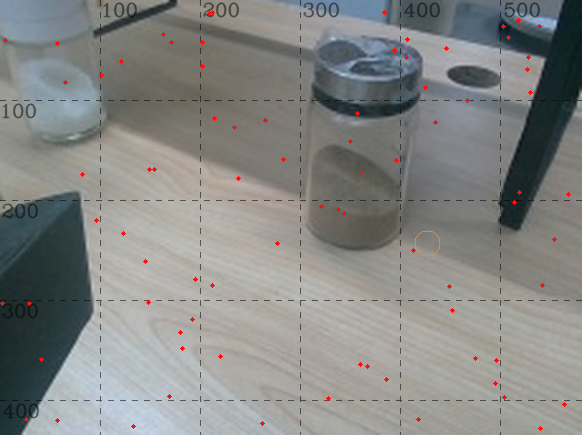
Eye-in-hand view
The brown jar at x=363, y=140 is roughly 2.3 in across.
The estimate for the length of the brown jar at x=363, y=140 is 4.9 in.
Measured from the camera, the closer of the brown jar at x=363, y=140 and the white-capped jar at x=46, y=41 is the brown jar.
